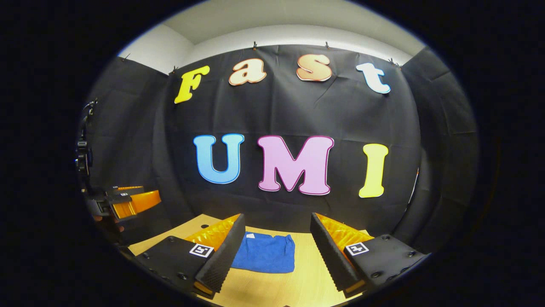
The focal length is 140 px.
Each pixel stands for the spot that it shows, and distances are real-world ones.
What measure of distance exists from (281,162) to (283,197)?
0.679 ft

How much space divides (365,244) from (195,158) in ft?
2.915

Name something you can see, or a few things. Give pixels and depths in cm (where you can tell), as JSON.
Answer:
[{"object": "table", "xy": [306, 273]}, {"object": "black cloth wall", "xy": [298, 128], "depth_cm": 64.2}]

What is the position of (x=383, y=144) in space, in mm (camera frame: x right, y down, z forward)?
(578, -74, 539)

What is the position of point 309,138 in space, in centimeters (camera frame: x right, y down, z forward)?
(17.2, -9.7, 62.2)

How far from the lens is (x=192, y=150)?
75.4 cm

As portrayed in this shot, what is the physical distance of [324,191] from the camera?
613 mm

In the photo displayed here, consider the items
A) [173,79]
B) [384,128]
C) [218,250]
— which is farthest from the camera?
[173,79]

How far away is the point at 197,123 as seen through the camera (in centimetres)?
72.9

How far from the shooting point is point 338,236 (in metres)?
0.088

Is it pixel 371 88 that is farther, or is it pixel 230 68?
pixel 230 68

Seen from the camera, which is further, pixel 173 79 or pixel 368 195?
pixel 173 79

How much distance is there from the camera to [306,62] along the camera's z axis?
0.636 m

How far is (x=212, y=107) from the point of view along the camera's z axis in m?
0.717

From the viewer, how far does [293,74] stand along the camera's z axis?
2.124ft

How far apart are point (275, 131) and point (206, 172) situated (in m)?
0.491

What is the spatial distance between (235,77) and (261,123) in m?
0.415

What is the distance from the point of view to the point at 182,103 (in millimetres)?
739
